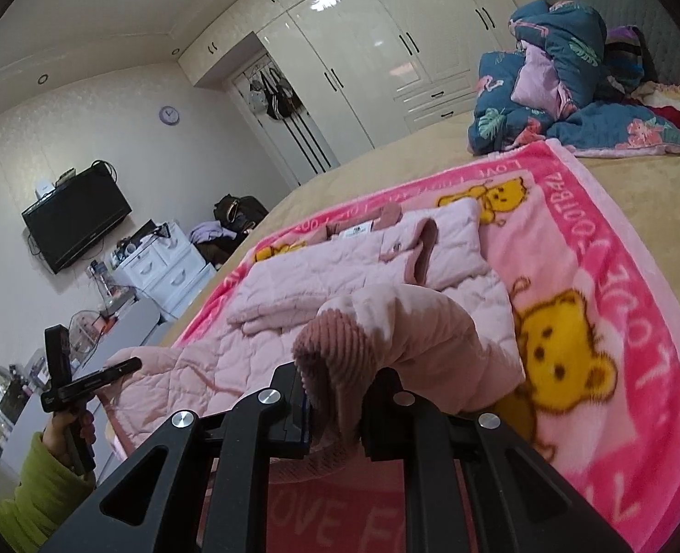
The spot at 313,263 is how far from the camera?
The camera is 0.500 m from the spot at 313,263.
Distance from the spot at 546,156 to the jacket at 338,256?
Around 0.573 m, point to point.
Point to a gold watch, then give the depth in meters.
No gold watch in view, so I can't say.
